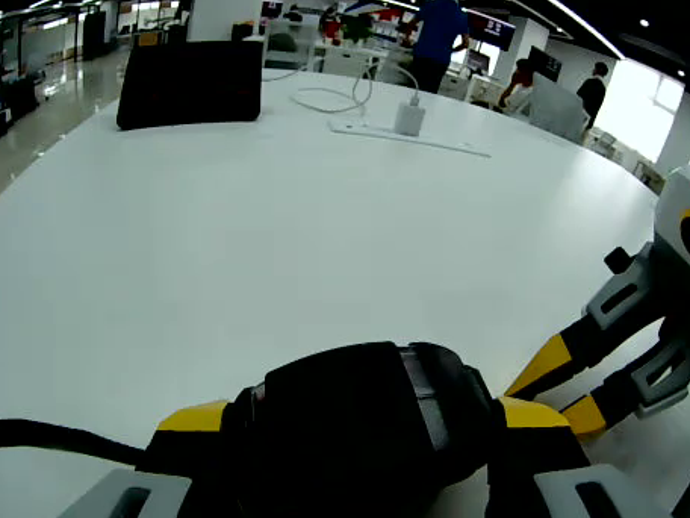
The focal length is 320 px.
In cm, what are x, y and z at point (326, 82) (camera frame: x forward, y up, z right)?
(78.4, 47.7, -6.1)

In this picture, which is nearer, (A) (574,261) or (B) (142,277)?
(B) (142,277)

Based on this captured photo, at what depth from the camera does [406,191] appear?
345 mm

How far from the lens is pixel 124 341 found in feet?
0.493

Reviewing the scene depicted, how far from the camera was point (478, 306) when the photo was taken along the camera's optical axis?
22.4cm

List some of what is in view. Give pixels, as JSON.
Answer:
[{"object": "case", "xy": [356, 447]}]

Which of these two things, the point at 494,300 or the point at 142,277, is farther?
the point at 494,300

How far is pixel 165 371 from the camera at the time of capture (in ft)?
0.474

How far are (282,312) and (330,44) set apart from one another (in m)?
3.349

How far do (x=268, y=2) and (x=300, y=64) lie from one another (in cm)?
347.2

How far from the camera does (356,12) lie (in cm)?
482.3

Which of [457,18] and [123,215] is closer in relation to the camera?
[123,215]

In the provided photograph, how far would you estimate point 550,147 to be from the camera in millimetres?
822

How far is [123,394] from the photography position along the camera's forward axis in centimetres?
12.7

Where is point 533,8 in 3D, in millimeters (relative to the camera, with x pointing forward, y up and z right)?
(3630, 4423, 3187)

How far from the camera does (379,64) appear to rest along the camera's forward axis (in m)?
2.791

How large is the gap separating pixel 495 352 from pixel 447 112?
763mm

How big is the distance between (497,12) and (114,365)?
24.037 ft
